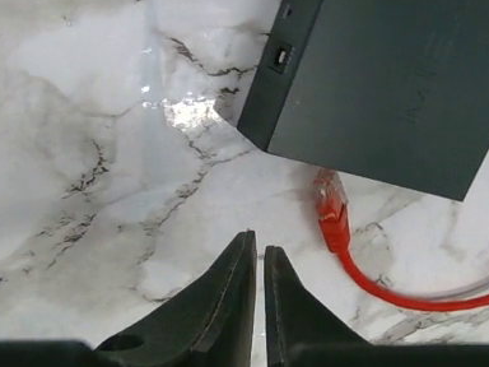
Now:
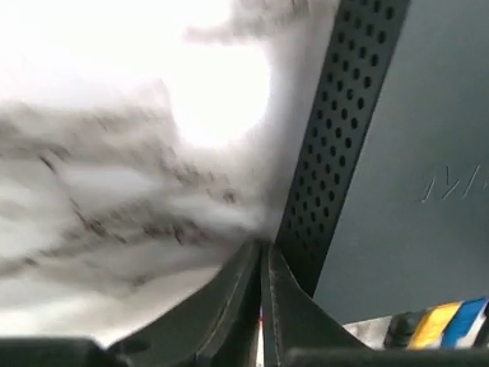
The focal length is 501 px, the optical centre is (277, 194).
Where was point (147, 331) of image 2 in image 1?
on the gripper
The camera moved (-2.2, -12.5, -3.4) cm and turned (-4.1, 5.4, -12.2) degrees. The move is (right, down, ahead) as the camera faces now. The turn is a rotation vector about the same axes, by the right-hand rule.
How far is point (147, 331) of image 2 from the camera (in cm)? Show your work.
In image 1: it moves with the camera, so can't triangulate
Depth by eye ≈ 8.1 cm
